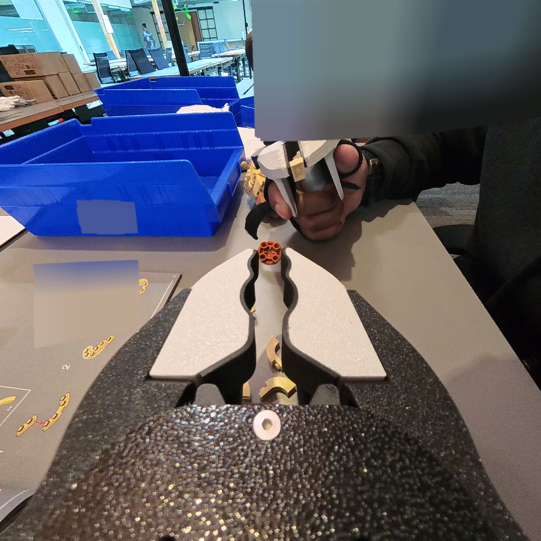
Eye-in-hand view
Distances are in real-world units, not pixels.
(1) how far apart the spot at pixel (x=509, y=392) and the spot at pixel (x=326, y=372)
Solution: 18.8 cm
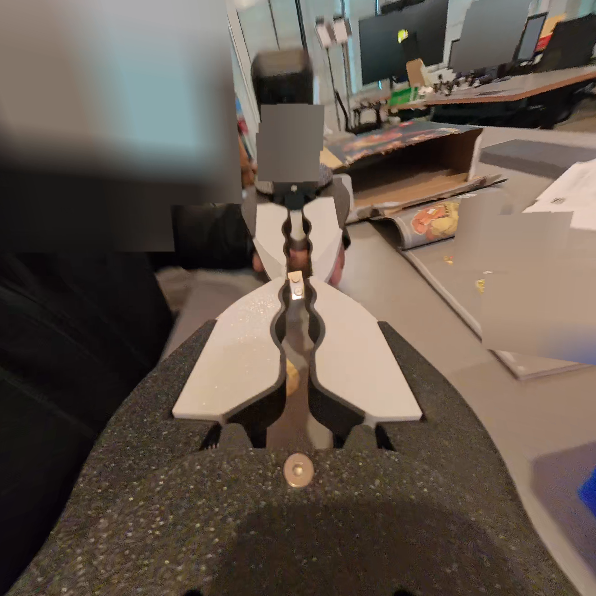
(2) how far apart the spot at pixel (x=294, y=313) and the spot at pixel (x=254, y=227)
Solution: 11.4 cm
